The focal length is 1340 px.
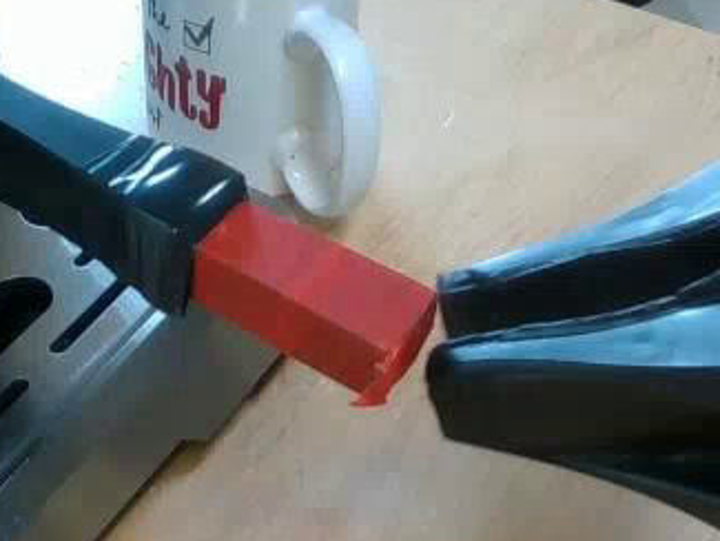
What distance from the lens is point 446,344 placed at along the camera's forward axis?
264 mm

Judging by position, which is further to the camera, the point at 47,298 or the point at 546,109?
the point at 546,109

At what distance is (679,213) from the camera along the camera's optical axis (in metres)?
0.262

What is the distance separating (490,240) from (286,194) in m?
0.079

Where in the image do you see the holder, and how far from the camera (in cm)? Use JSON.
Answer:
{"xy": [49, 165], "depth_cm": 27.3}

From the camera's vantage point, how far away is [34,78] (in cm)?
56.5

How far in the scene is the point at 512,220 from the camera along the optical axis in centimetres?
52.4

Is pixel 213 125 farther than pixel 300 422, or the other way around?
pixel 213 125

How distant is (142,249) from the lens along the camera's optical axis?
26.5 cm

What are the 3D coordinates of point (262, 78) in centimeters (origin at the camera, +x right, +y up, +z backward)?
(-3.4, 6.7, -47.8)

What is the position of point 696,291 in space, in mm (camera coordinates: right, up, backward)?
(61, -4, -249)

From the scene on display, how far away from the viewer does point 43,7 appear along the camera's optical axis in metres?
0.606

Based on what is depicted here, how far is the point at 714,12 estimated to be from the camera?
1.486 m

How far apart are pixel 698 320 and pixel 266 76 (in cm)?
26.8

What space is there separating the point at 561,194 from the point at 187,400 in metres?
0.207

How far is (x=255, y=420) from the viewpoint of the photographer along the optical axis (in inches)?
17.29

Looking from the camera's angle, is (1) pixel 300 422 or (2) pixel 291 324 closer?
(2) pixel 291 324

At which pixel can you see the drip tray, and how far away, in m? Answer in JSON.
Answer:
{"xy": [83, 486], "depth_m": 0.358}

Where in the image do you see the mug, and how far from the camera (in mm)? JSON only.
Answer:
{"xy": [249, 21], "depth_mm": 462}

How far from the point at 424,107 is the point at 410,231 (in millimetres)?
80
